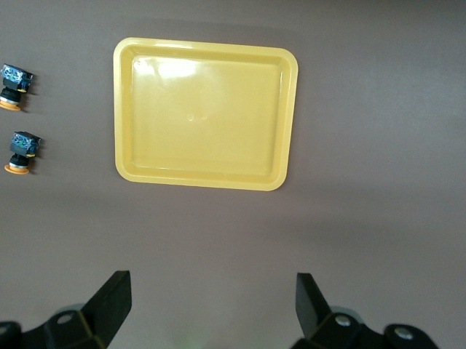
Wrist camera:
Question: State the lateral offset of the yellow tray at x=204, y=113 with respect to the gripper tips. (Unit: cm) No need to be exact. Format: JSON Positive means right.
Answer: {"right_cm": -4}

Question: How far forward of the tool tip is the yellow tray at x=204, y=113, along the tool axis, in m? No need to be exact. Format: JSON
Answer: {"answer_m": 0.41}

